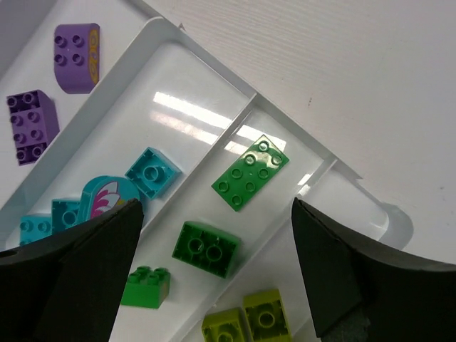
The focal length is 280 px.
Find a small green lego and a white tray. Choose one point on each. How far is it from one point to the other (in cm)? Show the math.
Small green lego: at (146, 290), depth ≈ 22.2 cm
White tray: at (168, 97), depth ≈ 25.2 cm
Offset across the image ≈ 16.2 cm
Depth offset = 25.2 − 22.2 = 3.0 cm
Total distance = √(offset across the image² + depth offset²) = √(16.2² + 3.0²) = 16.5 cm
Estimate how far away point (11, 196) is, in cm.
22.7
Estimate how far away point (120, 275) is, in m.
0.12
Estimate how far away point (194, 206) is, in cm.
25.0
